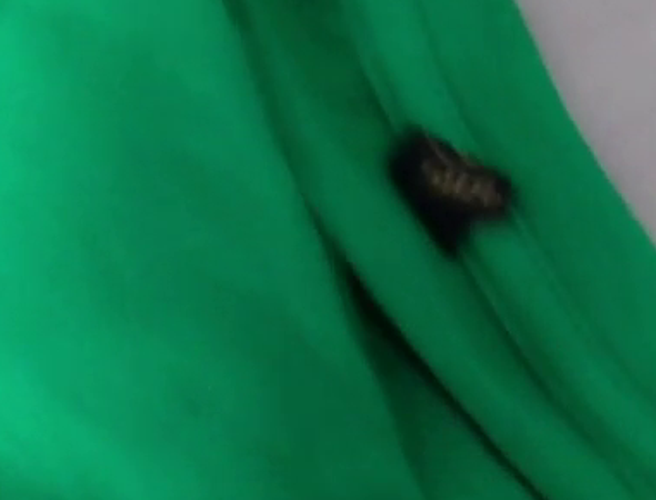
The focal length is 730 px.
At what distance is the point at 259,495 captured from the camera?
111 millimetres

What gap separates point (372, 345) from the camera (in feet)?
0.356

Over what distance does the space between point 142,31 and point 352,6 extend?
0.034m

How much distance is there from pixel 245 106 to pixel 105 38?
0.028 m

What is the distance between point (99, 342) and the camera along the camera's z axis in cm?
11.7

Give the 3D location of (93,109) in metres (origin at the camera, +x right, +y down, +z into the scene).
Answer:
(-0.039, -0.024, 0.115)

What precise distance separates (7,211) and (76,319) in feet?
0.080

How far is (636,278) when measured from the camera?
0.100 meters

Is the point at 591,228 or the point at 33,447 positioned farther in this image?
the point at 33,447

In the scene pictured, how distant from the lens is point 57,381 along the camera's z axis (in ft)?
0.394

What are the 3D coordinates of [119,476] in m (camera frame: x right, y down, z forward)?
(-0.036, 0.038, 0.117)

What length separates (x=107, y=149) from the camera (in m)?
0.114

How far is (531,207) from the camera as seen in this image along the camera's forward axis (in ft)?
0.339

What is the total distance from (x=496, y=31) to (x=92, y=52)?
6.5 centimetres

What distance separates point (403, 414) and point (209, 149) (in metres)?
0.050

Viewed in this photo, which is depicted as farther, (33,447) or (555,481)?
(33,447)

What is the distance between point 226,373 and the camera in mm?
112

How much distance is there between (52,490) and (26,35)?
83mm

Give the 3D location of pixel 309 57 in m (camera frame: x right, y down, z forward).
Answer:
(-0.003, -0.030, 0.109)

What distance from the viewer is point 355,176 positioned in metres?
0.107
